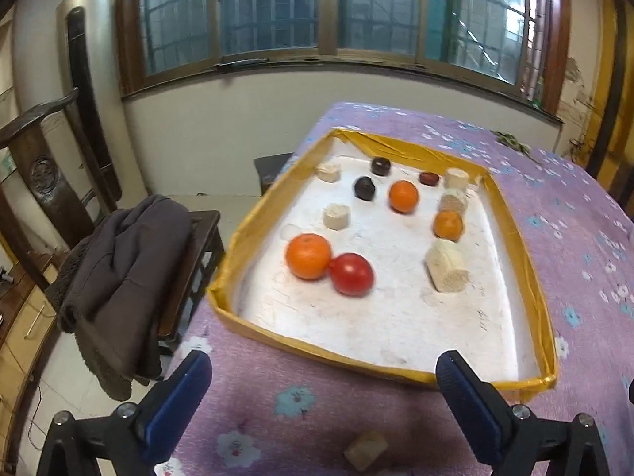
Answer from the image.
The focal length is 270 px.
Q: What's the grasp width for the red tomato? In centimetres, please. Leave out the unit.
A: 3
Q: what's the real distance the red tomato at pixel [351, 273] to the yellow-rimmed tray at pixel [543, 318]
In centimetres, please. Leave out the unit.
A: 15
